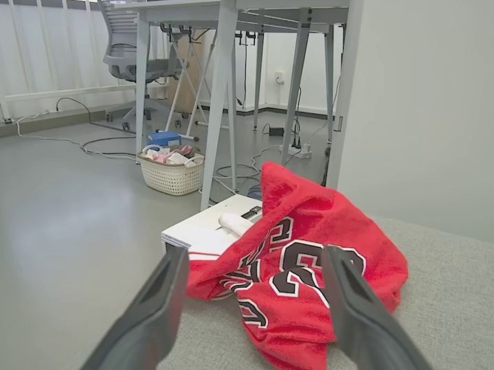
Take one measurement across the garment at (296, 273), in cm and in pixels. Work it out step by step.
True span ≈ 15.5 cm
Opposite edges: (246, 331), (354, 207)
Apparent span = √((354 − 246)² + (331 − 207)²) = 164 px
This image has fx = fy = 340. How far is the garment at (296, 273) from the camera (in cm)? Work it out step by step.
Distance from the camera = focal length × true span / apparent span = 340 × 15.5 / 164 = 32.1 cm
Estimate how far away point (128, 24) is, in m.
2.36
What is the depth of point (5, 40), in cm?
225.4
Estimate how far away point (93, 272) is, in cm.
103.9
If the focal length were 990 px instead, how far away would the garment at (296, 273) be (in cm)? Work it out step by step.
Distance from the camera = focal length × true span / apparent span = 990 × 15.5 / 164 = 93.6 cm
